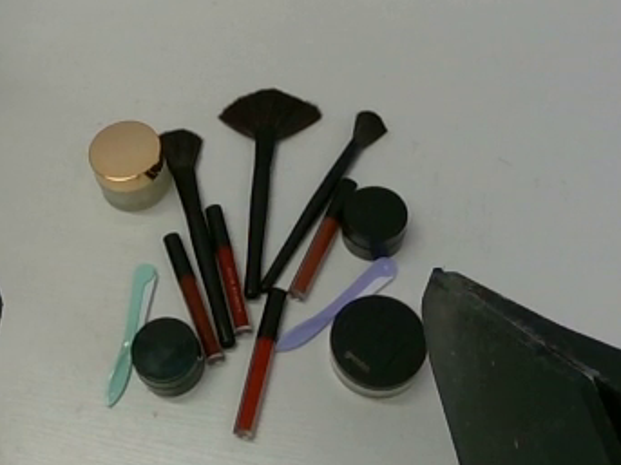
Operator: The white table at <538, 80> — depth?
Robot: I'd estimate 24 inches.
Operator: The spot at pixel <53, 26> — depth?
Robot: I'd estimate 25 inches.
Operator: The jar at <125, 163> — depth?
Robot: I'd estimate 20 inches.
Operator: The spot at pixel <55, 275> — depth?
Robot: I'd estimate 20 inches.
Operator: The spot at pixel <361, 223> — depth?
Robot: I'd estimate 20 inches.
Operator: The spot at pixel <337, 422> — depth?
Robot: I'd estimate 19 inches.
